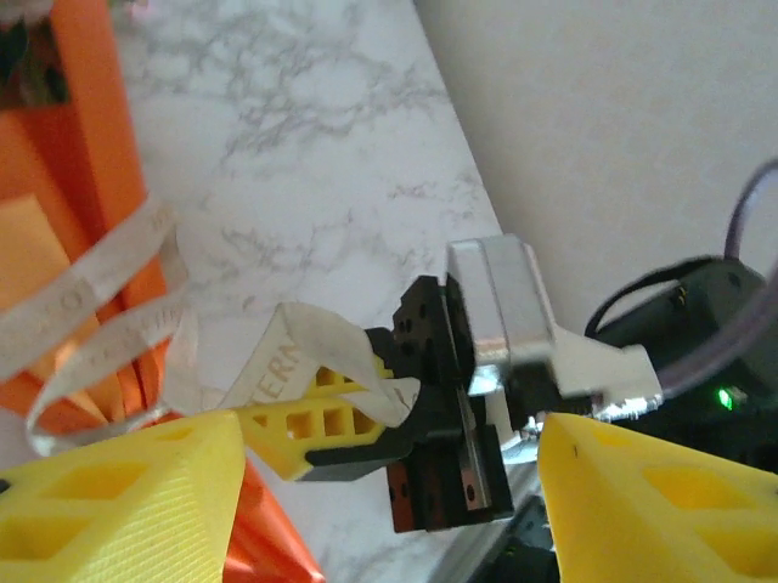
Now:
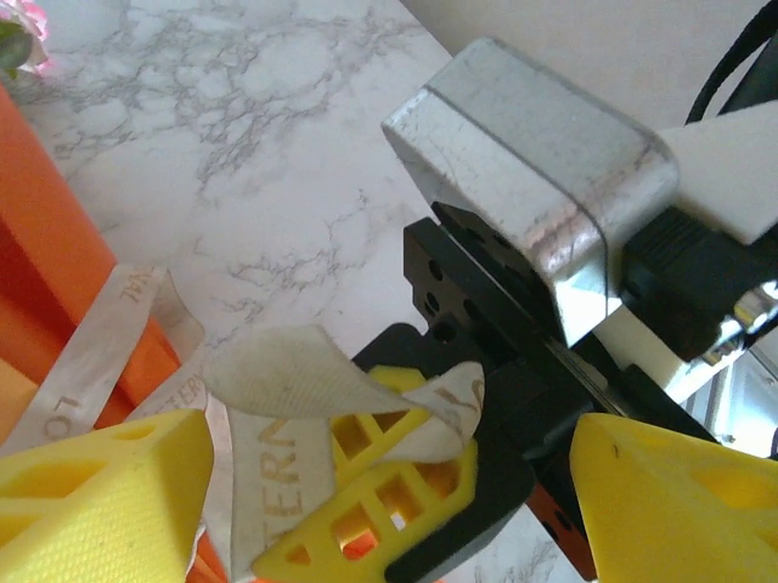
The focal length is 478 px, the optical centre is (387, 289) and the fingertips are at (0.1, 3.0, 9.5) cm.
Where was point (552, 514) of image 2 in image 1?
[400, 485]
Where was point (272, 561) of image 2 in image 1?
[245, 414]
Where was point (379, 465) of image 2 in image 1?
[334, 398]
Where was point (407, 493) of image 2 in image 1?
[338, 421]
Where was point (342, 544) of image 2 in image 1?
[289, 427]
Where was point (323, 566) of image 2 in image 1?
[272, 432]
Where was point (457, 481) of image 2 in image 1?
[370, 430]
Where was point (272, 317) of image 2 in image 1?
[243, 283]
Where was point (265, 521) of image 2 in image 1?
[254, 391]
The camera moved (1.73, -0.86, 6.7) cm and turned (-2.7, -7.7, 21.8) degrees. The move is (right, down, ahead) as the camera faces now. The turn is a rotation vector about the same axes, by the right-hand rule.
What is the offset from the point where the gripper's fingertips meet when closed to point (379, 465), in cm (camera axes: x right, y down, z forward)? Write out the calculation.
In image 1: (334, 398)
Lens distortion: small
Corrected for the turn = (334, 398) rotated by (2.7, 7.7, -21.8) degrees = (437, 375)
Disparity in y = 375 - 465 = -90 px
Pixels from centre = 375 - 289 = 86 px
Depth = (focal length × move down - pixels from centre × move ahead) / disparity = (478 × (-0.86) - 86 × 6.7) / (-90) = (-411.08 - 576.2) / (-90) = -987.28 / (-90) = 11.0 cm
Right of the camera = (x - centre x) × depth / focal length = (379 - 387) × 11.0 / 478 = -0.2 cm
Down from the camera = (y - centre y) × depth / focal length = (465 - 289) × 11.0 / 478 = 4.1 cm
Offset = (right, down, depth) - fingertips = (-0.2, 4.1, 11.0) - (0.1, 3.0, 9.5) = (-0.3, 1.1, 1.5) cm
Would closing now pinch that exact spot? maybe
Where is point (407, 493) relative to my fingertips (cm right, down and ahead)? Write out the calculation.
In image 1: (338, 421)
Lens distortion: small
Corrected for the turn = (338, 421) rotated by (2.7, 7.7, -21.8) degrees = (449, 394)
Disparity in y = 394 - 493 = -99 px
Pixels from centre = 394 - 289 = 105 px
Depth = (focal length × move down - pixels from centre × move ahead) / disparity = (478 × (-0.86) - 105 × 6.7) / (-99) = (-411.08 - 703.5) / (-99) = -1114.58 / (-99) = 11.3 cm
Right of the camera = (x - centre x) × depth / focal length = (407 - 387) × 11.3 / 478 = 0.5 cm
Down from the camera = (y - centre y) × depth / focal length = (493 - 289) × 11.3 / 478 = 4.8 cm
Offset = (right, down, depth) - fingertips = (0.5, 4.8, 11.3) - (0.1, 3.0, 9.5) = (0.4, 1.8, 1.8) cm
Would closing now pinch that exact spot? no
